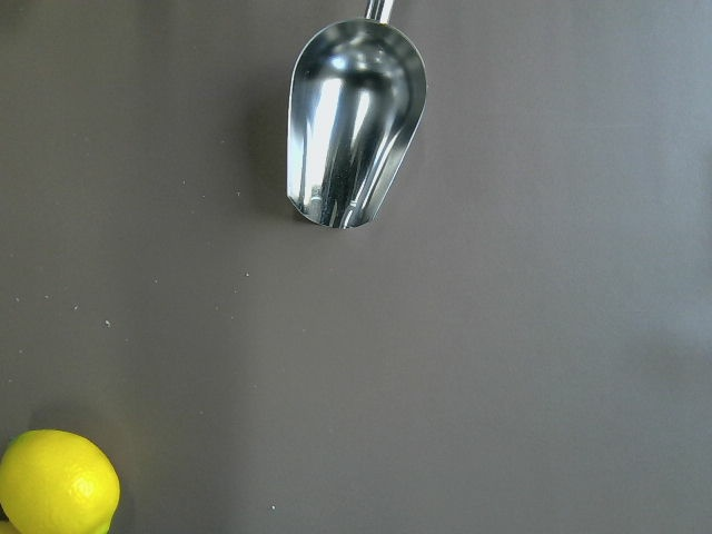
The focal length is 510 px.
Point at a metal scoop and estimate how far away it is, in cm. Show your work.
Position in the image: (357, 99)
Edge pixels: (289, 109), (420, 117)
Size in pixels = √((420 - 289)² + (117 - 109)²) = 131 px
True size ≈ 9.5 cm
Distance from the camera = focal length × true size / size in pixels = 510 × 9.5 / 131 = 37.0 cm
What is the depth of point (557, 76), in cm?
40.8
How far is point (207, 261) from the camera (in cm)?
39.8
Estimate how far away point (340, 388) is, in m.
0.399
